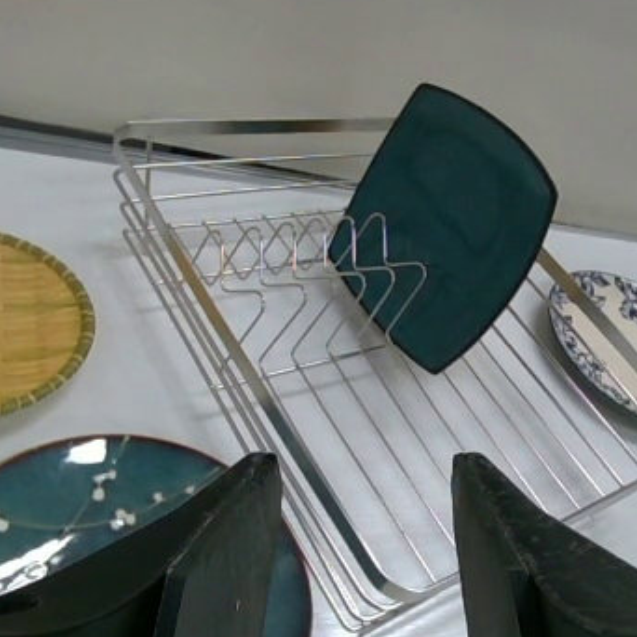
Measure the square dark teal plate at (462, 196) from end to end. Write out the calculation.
Actual span ≈ 18.5 cm
Opposite edges: (381, 326), (505, 125)
Apparent span = sqrt((505 - 381)^2 + (326 - 125)^2) = 236 px
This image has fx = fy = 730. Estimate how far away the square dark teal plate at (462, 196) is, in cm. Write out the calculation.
Depth = focal length * actual span / apparent span = 730 * 18.5 / 236 = 57.2 cm
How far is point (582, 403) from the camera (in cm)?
68.0
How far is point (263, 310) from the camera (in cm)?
61.3
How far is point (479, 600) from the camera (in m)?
0.107
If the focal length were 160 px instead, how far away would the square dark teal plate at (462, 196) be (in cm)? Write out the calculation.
Depth = focal length * actual span / apparent span = 160 * 18.5 / 236 = 12.5 cm
